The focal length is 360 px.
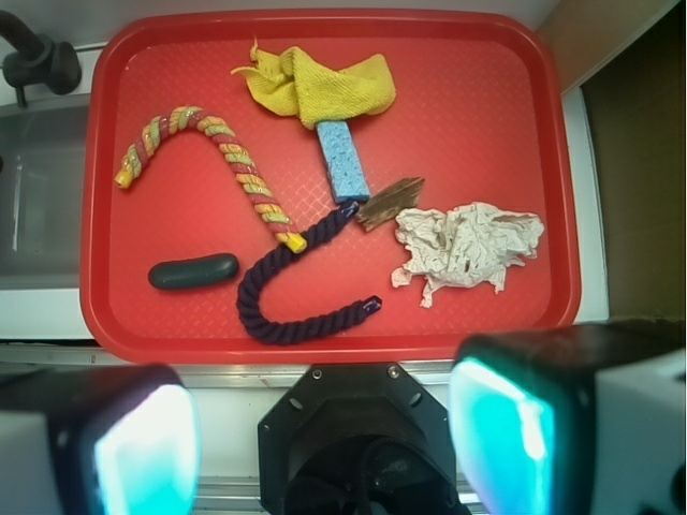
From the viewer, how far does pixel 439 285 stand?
287 mm

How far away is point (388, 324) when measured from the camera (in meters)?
0.286

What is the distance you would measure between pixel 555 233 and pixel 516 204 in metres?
0.040

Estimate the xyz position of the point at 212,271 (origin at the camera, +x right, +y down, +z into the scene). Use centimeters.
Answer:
(-8.8, 0.7, 27.1)

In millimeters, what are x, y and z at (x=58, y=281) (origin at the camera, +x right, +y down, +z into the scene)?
(-227, 16, 287)

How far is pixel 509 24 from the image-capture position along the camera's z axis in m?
0.297

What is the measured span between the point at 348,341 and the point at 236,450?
12.6cm

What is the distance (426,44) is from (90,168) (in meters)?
0.309

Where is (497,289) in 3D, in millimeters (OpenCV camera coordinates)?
(141, 22, 288)

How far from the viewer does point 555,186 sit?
11.52 inches

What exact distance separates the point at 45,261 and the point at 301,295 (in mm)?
223

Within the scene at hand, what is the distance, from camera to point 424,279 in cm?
29.0

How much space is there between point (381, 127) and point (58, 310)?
0.315 meters

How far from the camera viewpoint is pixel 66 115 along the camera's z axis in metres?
0.298

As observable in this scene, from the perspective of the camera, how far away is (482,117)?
11.96 inches

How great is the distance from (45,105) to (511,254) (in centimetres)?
43.1

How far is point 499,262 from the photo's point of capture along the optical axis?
0.285m

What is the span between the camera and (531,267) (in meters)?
0.292
